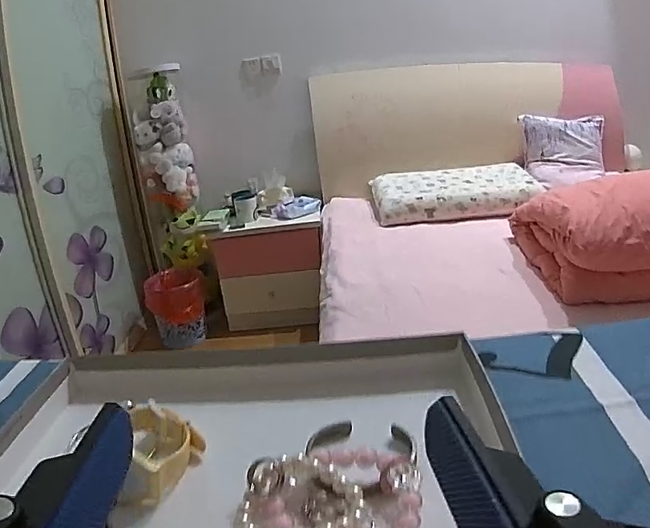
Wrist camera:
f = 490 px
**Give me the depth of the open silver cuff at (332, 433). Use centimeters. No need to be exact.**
29 cm

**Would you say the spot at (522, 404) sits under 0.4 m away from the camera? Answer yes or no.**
Yes

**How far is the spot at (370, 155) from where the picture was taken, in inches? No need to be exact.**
81 in

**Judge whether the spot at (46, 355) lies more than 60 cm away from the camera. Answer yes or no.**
Yes

